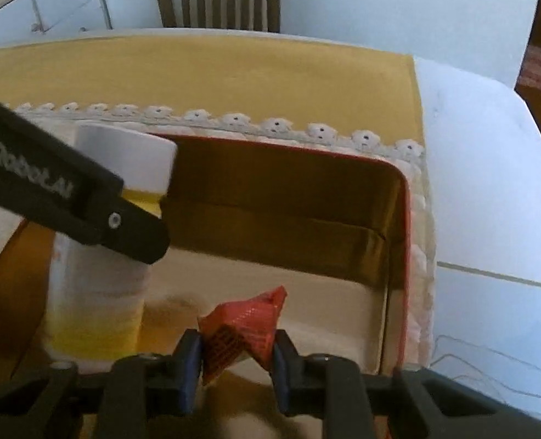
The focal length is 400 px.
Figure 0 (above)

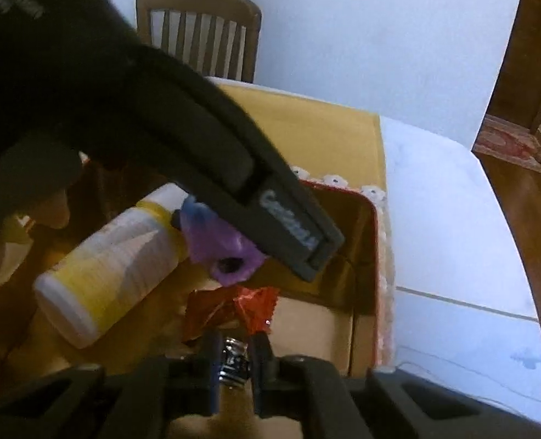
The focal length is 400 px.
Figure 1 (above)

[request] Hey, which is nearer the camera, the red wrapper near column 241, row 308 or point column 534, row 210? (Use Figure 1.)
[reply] The red wrapper near column 241, row 308, it seems.
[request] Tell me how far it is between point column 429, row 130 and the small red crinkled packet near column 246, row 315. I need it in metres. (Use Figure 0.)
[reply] 0.259 m or so.
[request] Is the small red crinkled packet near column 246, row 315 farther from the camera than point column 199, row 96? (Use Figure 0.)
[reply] No.
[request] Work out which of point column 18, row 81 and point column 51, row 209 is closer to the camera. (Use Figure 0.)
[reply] It looks like point column 51, row 209 is nearer.
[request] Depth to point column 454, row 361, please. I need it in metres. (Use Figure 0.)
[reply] 0.192 m or so.
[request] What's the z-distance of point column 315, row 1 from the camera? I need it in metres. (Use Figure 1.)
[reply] That's 1.002 m.
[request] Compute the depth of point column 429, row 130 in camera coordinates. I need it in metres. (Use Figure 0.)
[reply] Around 0.320 m.
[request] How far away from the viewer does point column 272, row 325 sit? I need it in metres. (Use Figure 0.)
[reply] Estimated at 0.132 m.
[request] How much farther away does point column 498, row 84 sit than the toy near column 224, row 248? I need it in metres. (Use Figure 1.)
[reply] Around 2.160 m, I think.
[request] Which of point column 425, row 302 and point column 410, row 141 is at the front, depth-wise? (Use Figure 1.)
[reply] Point column 425, row 302, I think.
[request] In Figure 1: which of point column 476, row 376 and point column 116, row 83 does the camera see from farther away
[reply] Point column 476, row 376 is the more distant one.
